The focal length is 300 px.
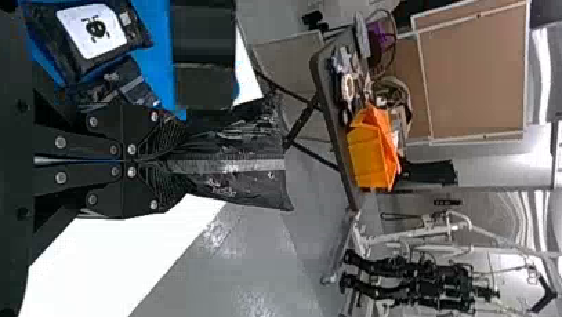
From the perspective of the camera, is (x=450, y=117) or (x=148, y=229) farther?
(x=450, y=117)

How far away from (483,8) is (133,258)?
11.340 feet

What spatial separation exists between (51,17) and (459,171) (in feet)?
16.980

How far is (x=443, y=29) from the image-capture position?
2.928 m

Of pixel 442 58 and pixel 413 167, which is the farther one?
pixel 413 167

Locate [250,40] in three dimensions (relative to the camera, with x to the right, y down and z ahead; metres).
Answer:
(-0.225, -0.875, 2.217)

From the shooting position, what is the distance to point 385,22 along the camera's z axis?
2972 millimetres

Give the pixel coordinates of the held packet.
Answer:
(239, 181)

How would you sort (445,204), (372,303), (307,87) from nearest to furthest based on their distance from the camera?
(307,87), (372,303), (445,204)

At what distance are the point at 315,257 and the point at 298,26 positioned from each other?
2.197 metres

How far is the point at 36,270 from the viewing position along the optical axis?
0.337 meters

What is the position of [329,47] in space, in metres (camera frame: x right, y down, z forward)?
(0.208, -0.480, 1.288)

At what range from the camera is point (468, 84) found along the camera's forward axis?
3078mm

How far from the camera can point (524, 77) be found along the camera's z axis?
112.15 inches

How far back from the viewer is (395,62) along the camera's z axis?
327.8 cm

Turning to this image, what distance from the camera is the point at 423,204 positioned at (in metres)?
4.692

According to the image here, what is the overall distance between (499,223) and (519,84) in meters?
2.449

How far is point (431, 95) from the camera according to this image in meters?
3.292

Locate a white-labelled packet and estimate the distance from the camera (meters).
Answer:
[93, 32], 0.355 meters
